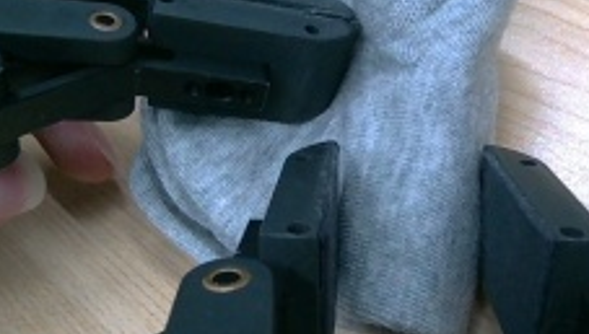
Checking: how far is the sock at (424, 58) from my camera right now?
about 9.4 cm
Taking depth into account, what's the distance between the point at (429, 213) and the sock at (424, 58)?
about 2.7 cm
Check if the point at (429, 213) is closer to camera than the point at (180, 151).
yes
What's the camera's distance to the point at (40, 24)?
about 9.9 cm
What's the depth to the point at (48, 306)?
about 14.3 cm
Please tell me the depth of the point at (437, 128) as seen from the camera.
about 9.0 cm
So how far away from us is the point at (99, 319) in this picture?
about 13.5 cm
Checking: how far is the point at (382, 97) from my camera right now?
about 9.7 cm
